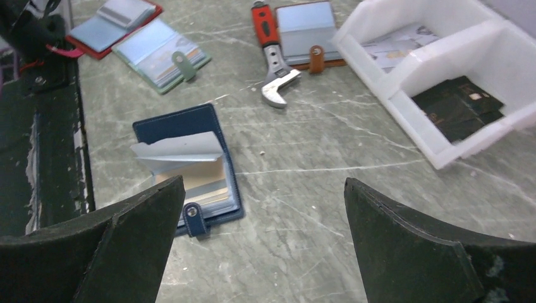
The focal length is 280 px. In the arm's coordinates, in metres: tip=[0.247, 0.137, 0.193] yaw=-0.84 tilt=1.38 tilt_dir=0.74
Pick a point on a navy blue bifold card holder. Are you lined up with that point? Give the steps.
Navy blue bifold card holder: pixel (181, 127)
Where the gripper would land if lowered vertically: (278, 246)
Error right in the image: about -0.115 m
Error up in the image: about 0.131 m
Image right, in the arm's axes = (cos(yaw), sin(yaw)) = (cos(-0.84), sin(-0.84)) = (0.667, -0.745)
Image up, in the arm's axes = (-sin(yaw), cos(yaw)) = (0.745, 0.667)
Move = error right * image right + error up * image up = -0.115 * (0.667, -0.745) + 0.131 * (0.745, 0.667) = (0.021, 0.173) m
New position = tip + move = (0.247, 0.137) + (0.021, 0.173) = (0.268, 0.310) m
Length of the move = sqrt(0.021^2 + 0.173^2) = 0.174 m
Lined up (within 0.02 m)? 0.174 >= 0.02, so no
